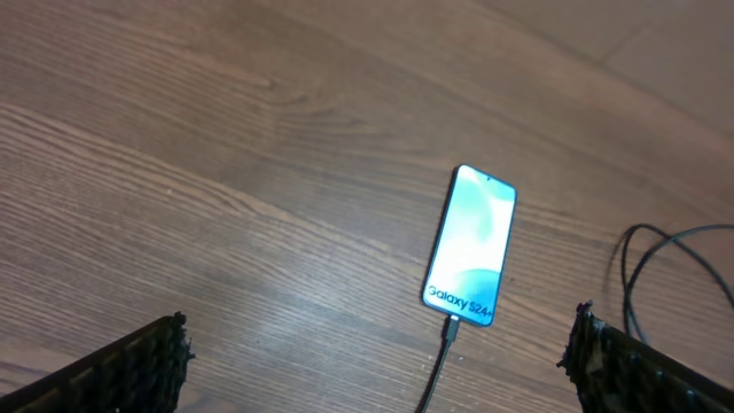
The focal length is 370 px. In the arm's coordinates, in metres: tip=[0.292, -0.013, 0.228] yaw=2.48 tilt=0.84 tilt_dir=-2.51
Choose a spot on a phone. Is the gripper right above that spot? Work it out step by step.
Phone: at (470, 250)
Spot straight below the gripper: (279, 338)
Gap right in the picture ≈ 0.180 m
Gap up in the picture ≈ 0.086 m
Picture right, in the arm's axes = (cos(yaw), sin(yaw)) = (cos(2.48), sin(2.48)) = (-0.789, 0.614)
Picture up, in the arm's axes = (-sin(yaw), cos(yaw)) = (-0.614, -0.789)
Move = gap right × picture right + gap up × picture up = 0.180 × (-0.789, 0.614) + 0.086 × (-0.614, -0.789) = (-0.195, 0.043) m
New position = tip + move = (0.292, -0.013) + (-0.195, 0.043) = (0.097, 0.030) m
Distance to move = √((-0.195)² + 0.043²) = 0.200 m
Lined up (within 0.02 m)? 0.200 ≥ 0.02, so no
